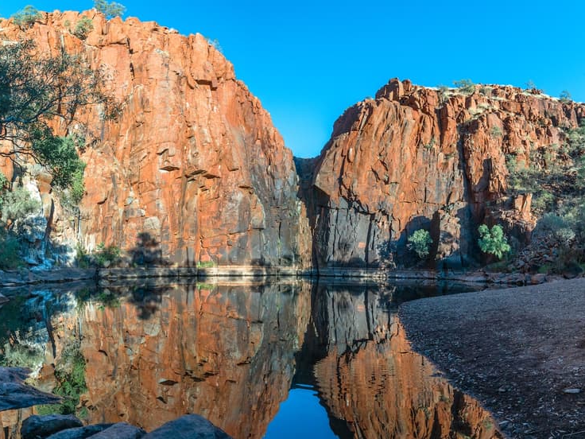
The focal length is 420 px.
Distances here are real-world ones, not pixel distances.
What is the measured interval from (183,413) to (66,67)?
14.6 m

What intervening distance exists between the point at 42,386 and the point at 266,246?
187 feet

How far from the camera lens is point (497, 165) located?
62.0 metres

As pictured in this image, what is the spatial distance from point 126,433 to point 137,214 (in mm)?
54936

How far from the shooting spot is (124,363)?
435 inches

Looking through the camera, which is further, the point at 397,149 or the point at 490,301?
the point at 397,149

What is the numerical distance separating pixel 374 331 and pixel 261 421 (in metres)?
9.12

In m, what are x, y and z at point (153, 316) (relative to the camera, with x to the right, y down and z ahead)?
(-6.35, 4.46, 19.07)

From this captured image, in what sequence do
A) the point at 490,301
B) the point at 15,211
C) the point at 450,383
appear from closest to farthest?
1. the point at 450,383
2. the point at 490,301
3. the point at 15,211

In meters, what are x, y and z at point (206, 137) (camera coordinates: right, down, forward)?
(-13.01, -12.29, 62.83)

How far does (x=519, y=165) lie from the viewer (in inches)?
2495

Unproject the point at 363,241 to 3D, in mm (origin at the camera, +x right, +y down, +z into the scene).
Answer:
(11331, 3477, 66206)

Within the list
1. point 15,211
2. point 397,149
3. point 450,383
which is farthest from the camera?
point 397,149

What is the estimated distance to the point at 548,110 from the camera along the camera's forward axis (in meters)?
74.0

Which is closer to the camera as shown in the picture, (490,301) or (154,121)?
(490,301)

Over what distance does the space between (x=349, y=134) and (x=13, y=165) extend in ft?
162

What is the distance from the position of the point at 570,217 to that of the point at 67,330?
4336 cm

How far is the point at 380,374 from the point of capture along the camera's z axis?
10008 millimetres

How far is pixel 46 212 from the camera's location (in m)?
44.2

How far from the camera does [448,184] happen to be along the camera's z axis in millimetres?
66840

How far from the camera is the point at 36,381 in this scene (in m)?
9.59

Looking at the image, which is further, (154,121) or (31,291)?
(154,121)

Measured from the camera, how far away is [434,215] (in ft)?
206
